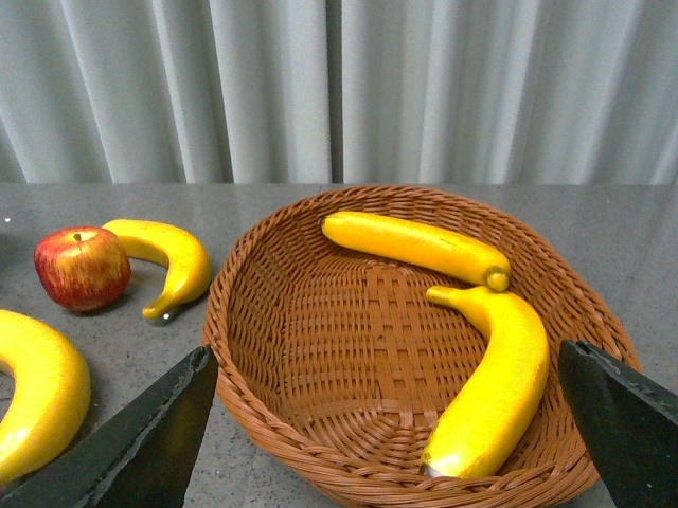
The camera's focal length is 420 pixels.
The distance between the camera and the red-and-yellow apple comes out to 34.1cm.
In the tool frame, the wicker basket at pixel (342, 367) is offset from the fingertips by 0.6cm to the left, 14.5cm down and 14.3cm forward.
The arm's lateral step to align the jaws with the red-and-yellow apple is 21.8cm to the left.
